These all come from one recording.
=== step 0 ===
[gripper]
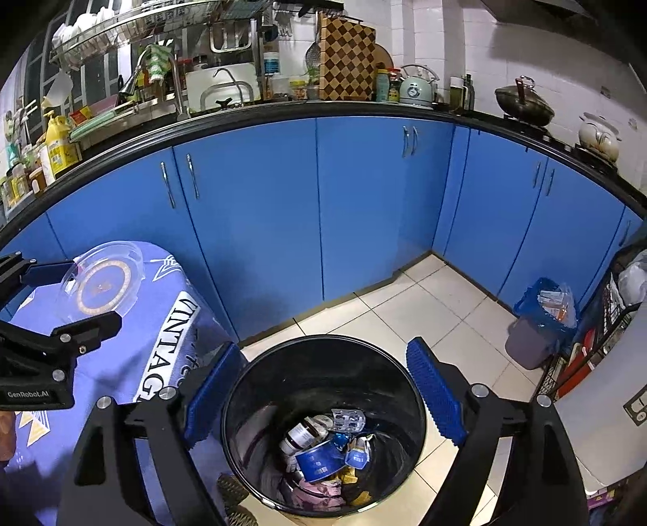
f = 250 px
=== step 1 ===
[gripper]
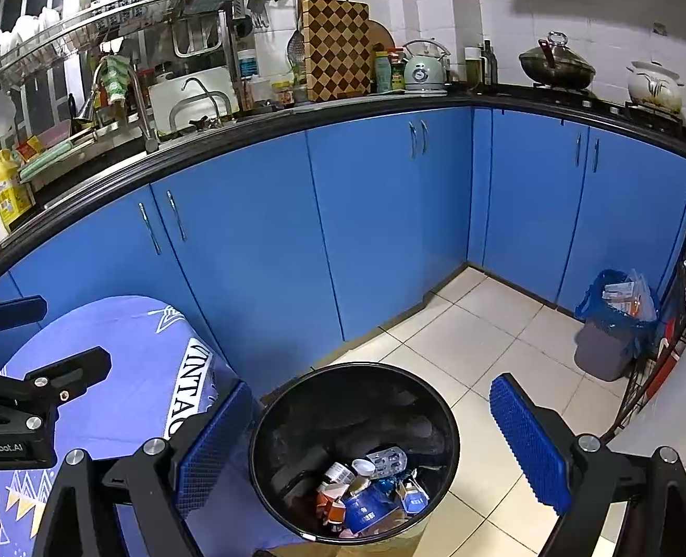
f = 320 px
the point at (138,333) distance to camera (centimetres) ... 37.8
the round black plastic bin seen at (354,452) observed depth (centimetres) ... 47.4
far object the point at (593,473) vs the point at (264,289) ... point at (264,289)
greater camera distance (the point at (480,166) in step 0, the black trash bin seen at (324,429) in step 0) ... point at (480,166) in step 0
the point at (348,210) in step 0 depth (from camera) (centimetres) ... 80.0
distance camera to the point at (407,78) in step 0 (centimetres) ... 95.3
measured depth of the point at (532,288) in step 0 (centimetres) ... 72.3
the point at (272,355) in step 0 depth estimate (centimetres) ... 29.0
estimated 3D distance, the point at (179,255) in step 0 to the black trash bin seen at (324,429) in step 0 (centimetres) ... 53.5
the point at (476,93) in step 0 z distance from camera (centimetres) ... 100.4
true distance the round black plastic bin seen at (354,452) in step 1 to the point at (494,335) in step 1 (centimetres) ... 78.4
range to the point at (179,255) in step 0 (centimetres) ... 56.8
